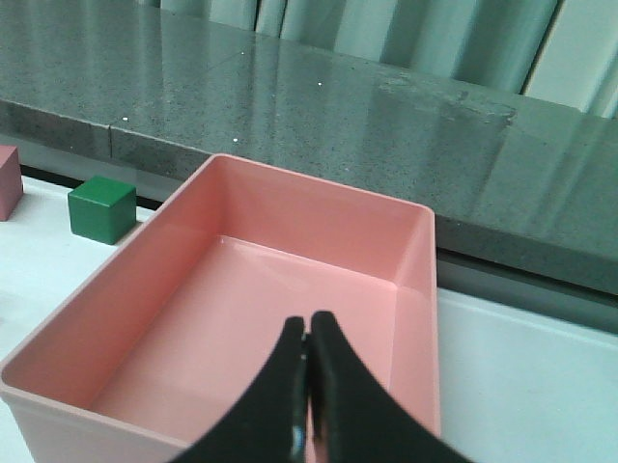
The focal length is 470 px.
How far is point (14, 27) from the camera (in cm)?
75.4
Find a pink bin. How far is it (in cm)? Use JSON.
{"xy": [136, 366], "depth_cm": 38.4}
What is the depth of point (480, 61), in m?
1.050
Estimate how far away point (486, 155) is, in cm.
68.4
